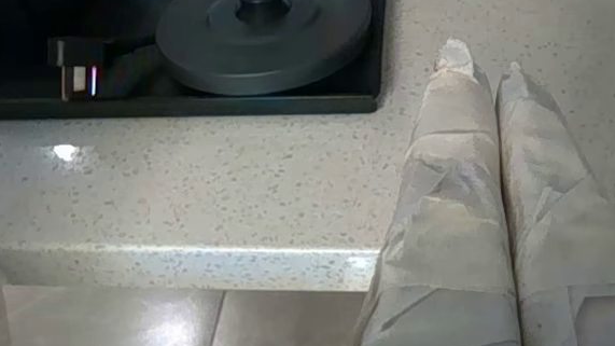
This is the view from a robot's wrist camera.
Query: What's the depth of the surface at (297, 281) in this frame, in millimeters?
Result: Estimated at 361 mm.
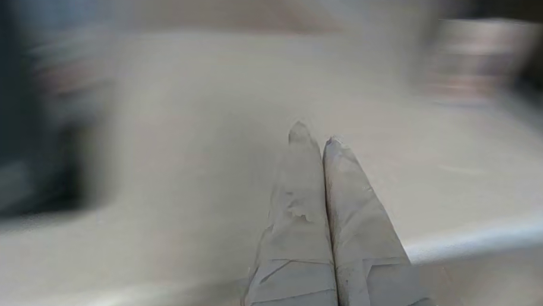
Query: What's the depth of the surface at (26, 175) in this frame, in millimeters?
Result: Estimated at 367 mm.
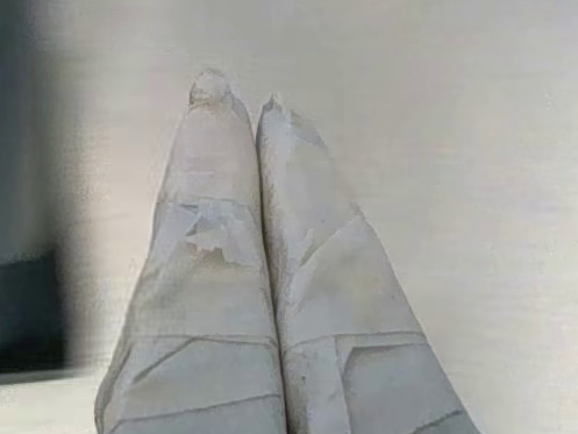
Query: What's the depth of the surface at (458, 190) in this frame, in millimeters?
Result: Estimated at 482 mm.
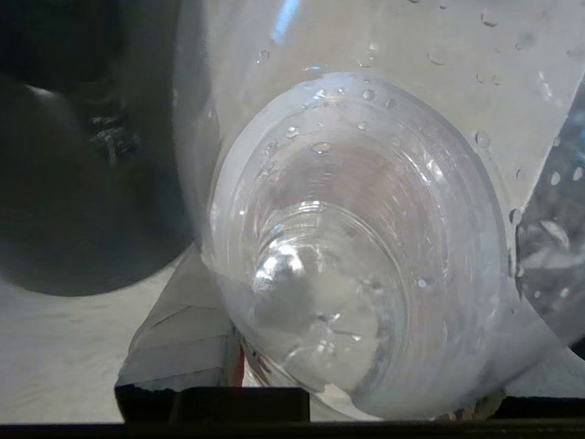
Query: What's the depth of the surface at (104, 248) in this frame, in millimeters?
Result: Estimated at 192 mm.
